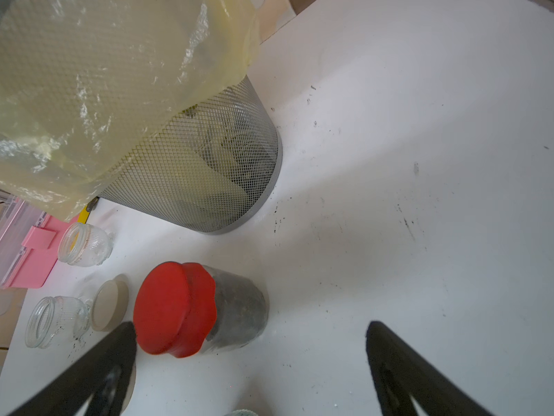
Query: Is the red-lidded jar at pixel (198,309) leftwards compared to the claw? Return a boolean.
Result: True
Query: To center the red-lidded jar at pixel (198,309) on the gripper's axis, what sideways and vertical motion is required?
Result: 40mm left, then 62mm down
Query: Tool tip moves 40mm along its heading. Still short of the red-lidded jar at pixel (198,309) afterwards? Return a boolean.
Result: True
